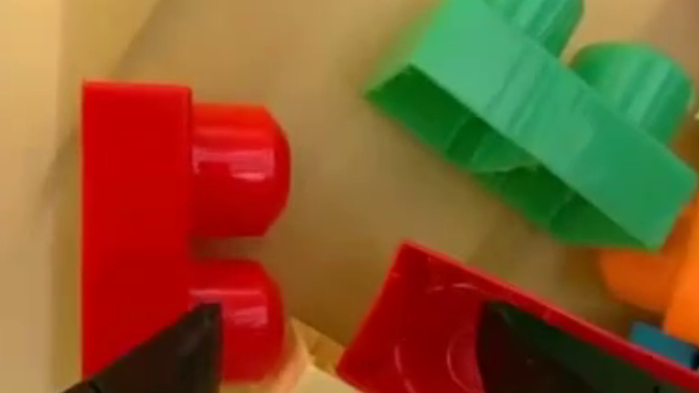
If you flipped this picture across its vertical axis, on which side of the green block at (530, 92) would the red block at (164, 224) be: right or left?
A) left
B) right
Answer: B)
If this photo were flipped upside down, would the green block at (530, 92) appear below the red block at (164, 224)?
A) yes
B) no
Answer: A)
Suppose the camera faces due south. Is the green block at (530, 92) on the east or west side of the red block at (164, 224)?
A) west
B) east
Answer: A)
